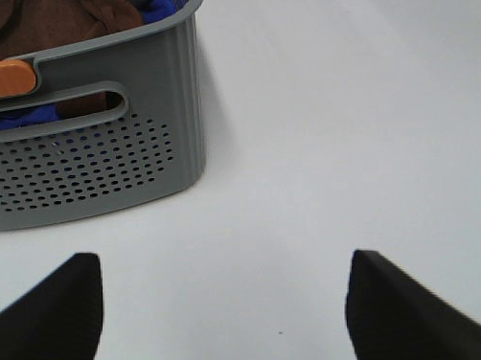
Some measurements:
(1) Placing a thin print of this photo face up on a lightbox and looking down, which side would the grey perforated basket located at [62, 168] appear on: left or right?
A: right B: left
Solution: B: left
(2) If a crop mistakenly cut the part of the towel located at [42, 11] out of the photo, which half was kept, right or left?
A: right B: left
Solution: A: right
